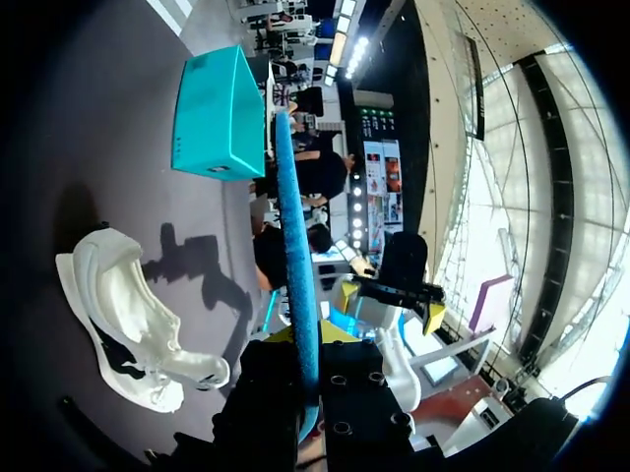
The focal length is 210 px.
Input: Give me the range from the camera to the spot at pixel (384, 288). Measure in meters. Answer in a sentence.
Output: The camera is separated from the spot at pixel (384, 288) by 0.27 metres.
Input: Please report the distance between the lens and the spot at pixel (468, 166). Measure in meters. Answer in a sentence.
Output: From the lens, the spot at pixel (468, 166) is about 4.27 metres away.
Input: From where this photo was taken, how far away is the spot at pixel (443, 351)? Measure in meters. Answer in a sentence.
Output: The distance between the camera and the spot at pixel (443, 351) comes out to 1.73 metres.
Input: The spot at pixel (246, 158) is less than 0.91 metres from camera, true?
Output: Yes.
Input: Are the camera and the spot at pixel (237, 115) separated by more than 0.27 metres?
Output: Yes.
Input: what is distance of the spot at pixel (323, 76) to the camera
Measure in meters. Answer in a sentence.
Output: The spot at pixel (323, 76) lies at roughly 5.23 metres from the camera.
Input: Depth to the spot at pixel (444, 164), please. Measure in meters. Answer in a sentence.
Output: The distance from the camera to the spot at pixel (444, 164) is 4.61 metres.
